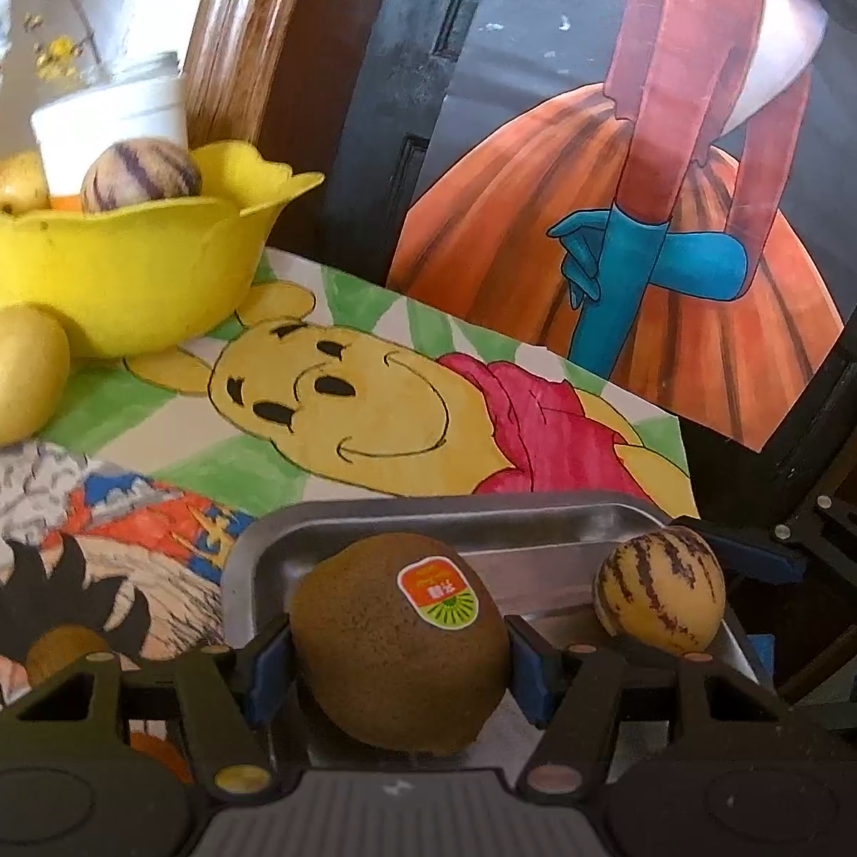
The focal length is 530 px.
Query: Estimate the brown kiwi at (403, 676)'s real width, not how big it looks in the image.
Result: 50 millimetres.
Query: Which has the larger distance to the camera, the brown kiwi at (403, 676) or the yellow fruit at (14, 360)?
Result: The yellow fruit.
